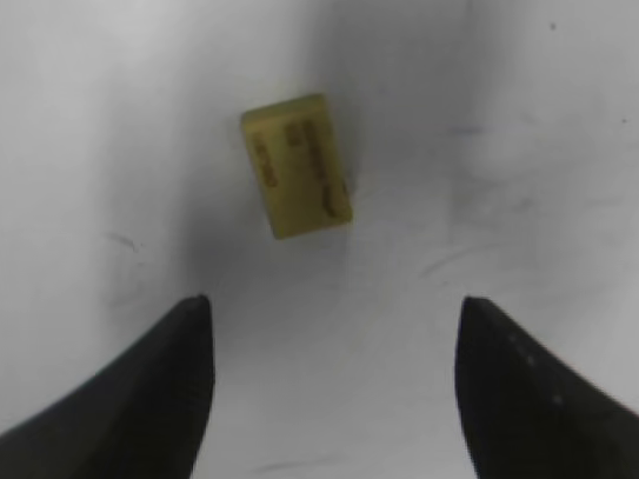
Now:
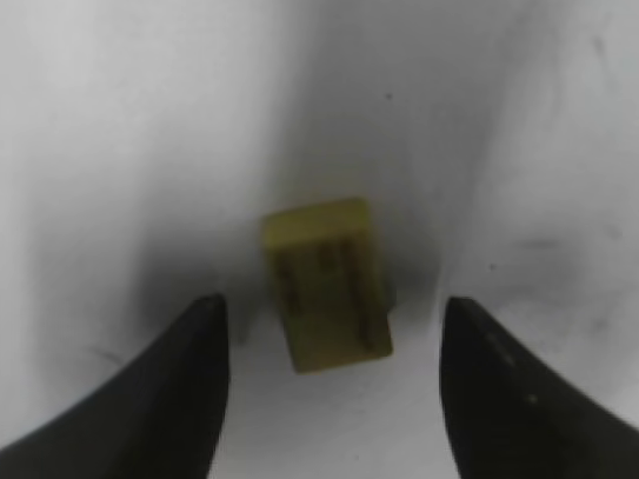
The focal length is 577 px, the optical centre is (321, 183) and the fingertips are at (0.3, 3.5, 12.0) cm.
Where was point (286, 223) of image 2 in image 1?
[260, 112]
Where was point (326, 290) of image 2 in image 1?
[293, 160]
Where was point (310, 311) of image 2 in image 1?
[282, 181]
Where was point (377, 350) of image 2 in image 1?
[339, 216]
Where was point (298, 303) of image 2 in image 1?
[272, 175]
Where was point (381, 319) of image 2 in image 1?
[340, 189]
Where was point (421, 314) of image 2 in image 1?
[374, 187]
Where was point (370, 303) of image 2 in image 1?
[330, 174]
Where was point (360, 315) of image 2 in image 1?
[323, 185]
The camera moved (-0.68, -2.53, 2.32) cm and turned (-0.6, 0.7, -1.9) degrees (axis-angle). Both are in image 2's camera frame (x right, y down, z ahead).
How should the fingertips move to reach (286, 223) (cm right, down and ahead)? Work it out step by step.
In image 1: (260, 112)
Lens distortion: small
Corrected for the turn = (260, 112) rotated by (0.6, -0.7, 1.9) degrees = (255, 104)
Disparity in y = 104 - 223 = -119 px
Pixels from centre = 104 - 183 = -79 px
Depth = (focal length * move down - pixels from centre * move ahead) / disparity = (577 * (-2.53) - (-79) * 2.32) / (-119) = (-1459.81 - (-183.28)) / (-119) = -1276.53 / (-119) = 10.7 cm
Right of the camera = (x - centre x) * depth / focal length = (286 - 321) * 10.7 / 577 = -0.6 cm
Down from the camera = (y - centre y) * depth / focal length = (223 - 183) * 10.7 / 577 = 0.7 cm
Offset = (right, down, depth) - fingertips = (-0.6, 0.7, 10.7) - (0.3, 3.5, 12.0) = (-0.9, -2.8, -1.3) cm
Would the fingertips close on that exact spot? no
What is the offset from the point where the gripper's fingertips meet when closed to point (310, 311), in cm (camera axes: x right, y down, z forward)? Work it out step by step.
In image 1: (282, 181)
Lens distortion: small
Corrected for the turn = (282, 181) rotated by (0.6, -0.7, 1.9) degrees = (275, 174)
Disparity in y = 174 - 311 = -137 px
Pixels from centre = 174 - 183 = -9 px
Depth = (focal length * move down - pixels from centre * move ahead) / disparity = (577 * (-2.53) - (-9) * 2.32) / (-137) = (-1459.81 - (-20.88)) / (-137) = -1438.93 / (-137) = 10.5 cm
Right of the camera = (x - centre x) * depth / focal length = (310 - 321) * 10.5 / 577 = -0.2 cm
Down from the camera = (y - centre y) * depth / focal length = (311 - 183) * 10.5 / 577 = 2.3 cm
Offset = (right, down, depth) - fingertips = (-0.2, 2.3, 10.5) - (0.3, 3.5, 12.0) = (-0.5, -1.2, -1.5) cm
Would the fingertips close on that exact spot? maybe
